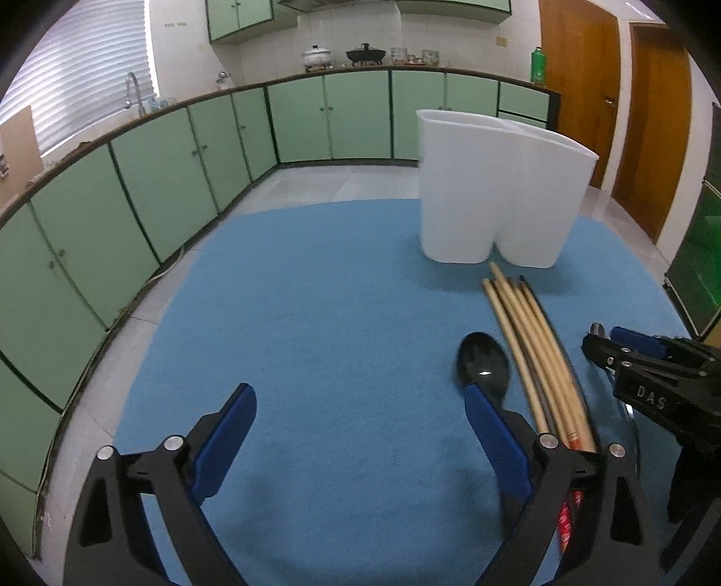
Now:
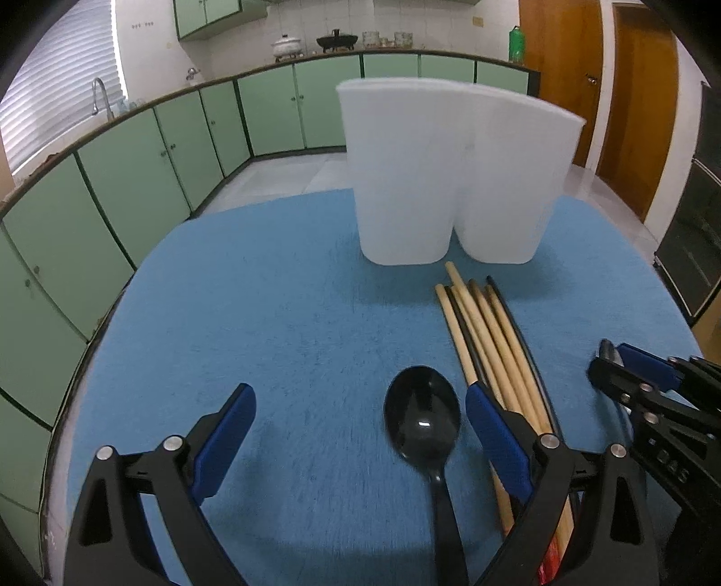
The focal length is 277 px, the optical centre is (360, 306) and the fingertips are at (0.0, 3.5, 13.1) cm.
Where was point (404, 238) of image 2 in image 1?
[460, 240]
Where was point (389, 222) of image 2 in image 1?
[450, 227]
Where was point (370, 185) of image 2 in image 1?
[436, 196]
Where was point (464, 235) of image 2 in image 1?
[501, 242]
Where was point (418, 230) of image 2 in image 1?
[471, 234]
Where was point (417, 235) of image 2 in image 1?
[469, 238]
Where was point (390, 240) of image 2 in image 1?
[448, 242]
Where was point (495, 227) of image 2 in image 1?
[528, 237]
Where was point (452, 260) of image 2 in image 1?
[494, 261]
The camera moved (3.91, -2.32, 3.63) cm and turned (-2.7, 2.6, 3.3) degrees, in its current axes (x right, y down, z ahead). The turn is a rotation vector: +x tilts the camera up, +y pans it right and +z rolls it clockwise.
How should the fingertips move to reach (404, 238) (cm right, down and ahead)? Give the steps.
In image 1: (460, 240)
Lens distortion: too large to triangulate
Depth by eye ≈ 17.4 cm
Right of the camera ≈ 2.9 cm
Down from the camera ≈ -4.4 cm
From the fingertips = (right, down, depth) − fingertips = (2.9, -4.4, 17.4) − (0.0, 3.5, 13.1) = (2.9, -7.9, 4.3) cm
Between the fingers? no
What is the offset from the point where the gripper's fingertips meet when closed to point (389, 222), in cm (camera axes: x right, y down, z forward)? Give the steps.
In image 1: (450, 227)
Lens distortion: too large to triangulate
Depth by eye ≈ 16.5 cm
Right of the camera ≈ 1.8 cm
Down from the camera ≈ -5.2 cm
From the fingertips = (right, down, depth) − fingertips = (1.8, -5.2, 16.5) − (0.0, 3.5, 13.1) = (1.8, -8.7, 3.4) cm
Between the fingers? no
